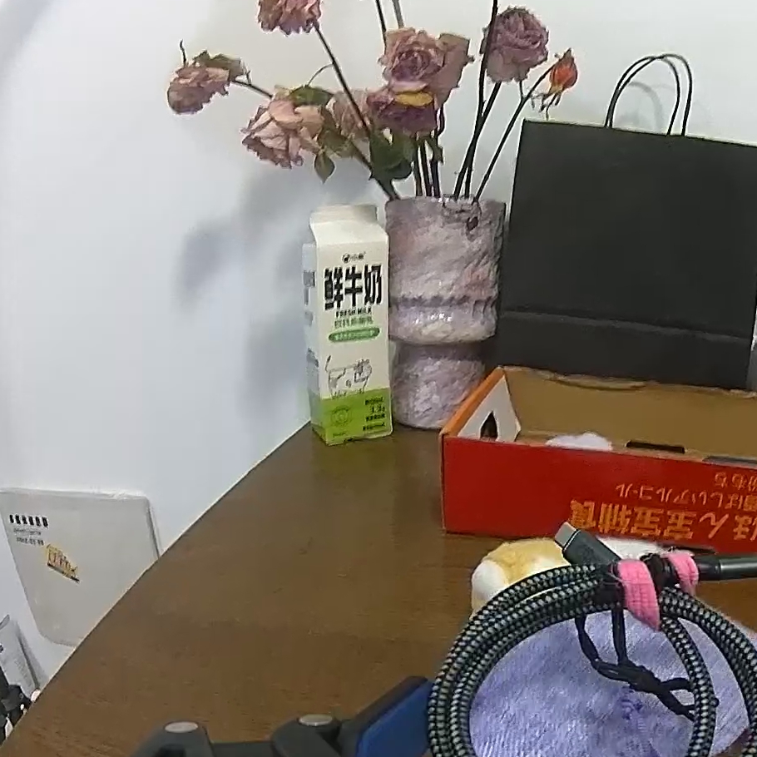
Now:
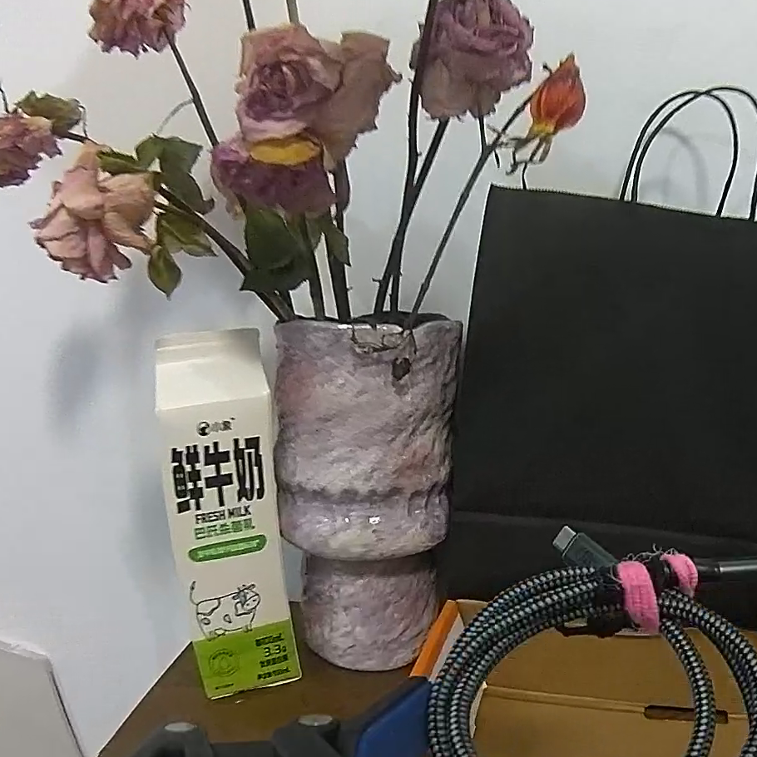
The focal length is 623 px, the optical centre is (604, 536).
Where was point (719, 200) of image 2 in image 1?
[669, 124]
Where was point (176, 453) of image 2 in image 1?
[328, 272]
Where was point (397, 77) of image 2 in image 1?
[471, 59]
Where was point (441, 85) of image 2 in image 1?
[498, 64]
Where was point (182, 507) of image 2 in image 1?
[328, 306]
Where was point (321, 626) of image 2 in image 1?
[407, 399]
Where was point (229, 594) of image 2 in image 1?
[351, 366]
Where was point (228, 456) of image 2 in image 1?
[360, 275]
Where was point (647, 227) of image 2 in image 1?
[622, 143]
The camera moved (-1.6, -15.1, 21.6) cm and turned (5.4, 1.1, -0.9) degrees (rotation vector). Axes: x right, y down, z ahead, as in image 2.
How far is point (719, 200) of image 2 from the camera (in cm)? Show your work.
In image 1: (669, 124)
Lens distortion: too large to triangulate
Depth ≈ 39.7 cm
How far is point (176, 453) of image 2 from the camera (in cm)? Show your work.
In image 1: (328, 272)
Lens distortion: too large to triangulate
Depth ≈ 28.8 cm
